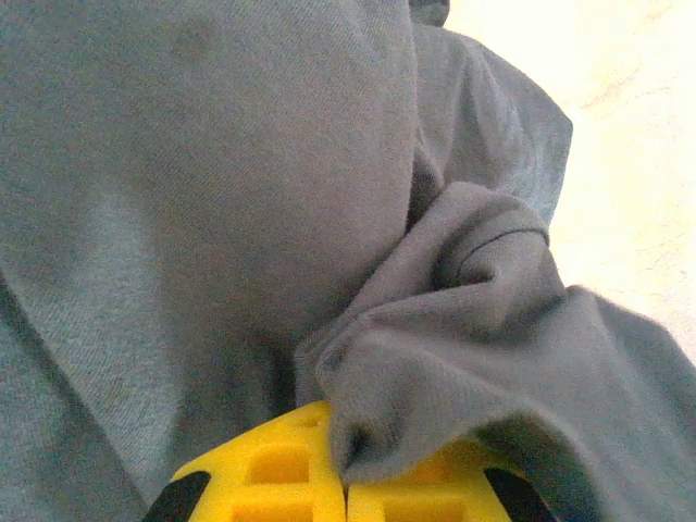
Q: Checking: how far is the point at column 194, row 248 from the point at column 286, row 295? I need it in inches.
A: 0.9 inches
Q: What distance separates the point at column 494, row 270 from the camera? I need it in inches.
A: 3.9 inches
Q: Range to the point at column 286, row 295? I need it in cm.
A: 9.6 centimetres
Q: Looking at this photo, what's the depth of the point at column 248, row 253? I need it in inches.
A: 3.5 inches
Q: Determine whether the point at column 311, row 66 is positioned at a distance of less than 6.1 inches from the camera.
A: yes
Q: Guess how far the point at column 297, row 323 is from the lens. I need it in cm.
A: 9.7 centimetres
